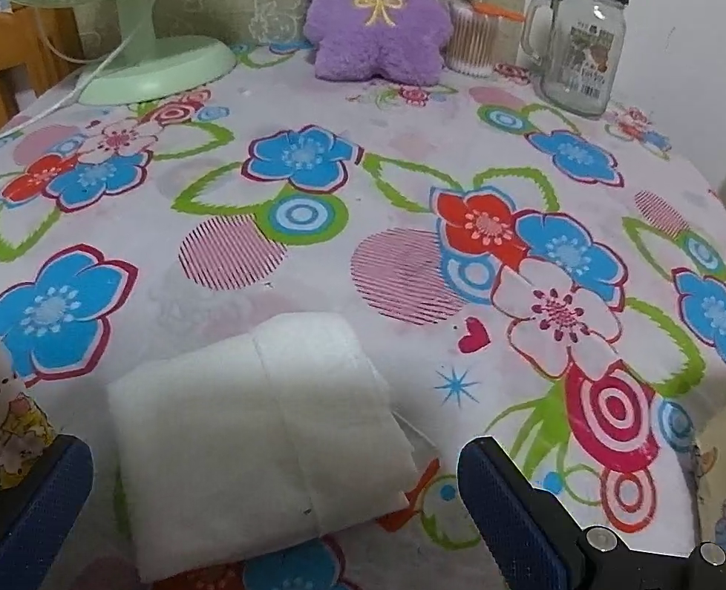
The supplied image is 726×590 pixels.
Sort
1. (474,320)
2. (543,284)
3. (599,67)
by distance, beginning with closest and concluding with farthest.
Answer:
1. (474,320)
2. (543,284)
3. (599,67)

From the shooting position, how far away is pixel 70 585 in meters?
0.102

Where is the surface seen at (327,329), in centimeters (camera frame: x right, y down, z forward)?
(-1.2, 1.1, 15.0)

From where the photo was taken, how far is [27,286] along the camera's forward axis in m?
0.189

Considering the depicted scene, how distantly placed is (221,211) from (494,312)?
0.151m

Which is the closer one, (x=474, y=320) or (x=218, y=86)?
(x=474, y=320)

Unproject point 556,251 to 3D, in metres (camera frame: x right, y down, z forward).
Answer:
(0.109, -0.024, 0.240)

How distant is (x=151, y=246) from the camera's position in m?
0.216

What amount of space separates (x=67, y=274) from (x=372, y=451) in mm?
176

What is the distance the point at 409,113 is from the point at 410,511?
0.300 metres

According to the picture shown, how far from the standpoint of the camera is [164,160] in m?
0.276

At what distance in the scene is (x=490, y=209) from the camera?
0.260 metres

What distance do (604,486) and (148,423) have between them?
166 millimetres

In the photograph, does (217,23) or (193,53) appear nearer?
(193,53)

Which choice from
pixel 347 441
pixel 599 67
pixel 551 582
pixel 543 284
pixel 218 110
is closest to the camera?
pixel 551 582

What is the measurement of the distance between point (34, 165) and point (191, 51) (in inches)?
8.12

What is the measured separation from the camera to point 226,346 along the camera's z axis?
144 millimetres

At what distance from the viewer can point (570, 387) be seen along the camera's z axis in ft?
0.584

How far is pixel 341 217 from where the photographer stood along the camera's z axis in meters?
0.242

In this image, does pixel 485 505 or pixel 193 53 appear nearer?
pixel 485 505

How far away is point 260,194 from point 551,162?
216 mm

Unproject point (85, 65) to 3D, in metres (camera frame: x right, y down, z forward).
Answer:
(-0.341, -0.307, 0.457)

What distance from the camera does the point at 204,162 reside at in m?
0.277
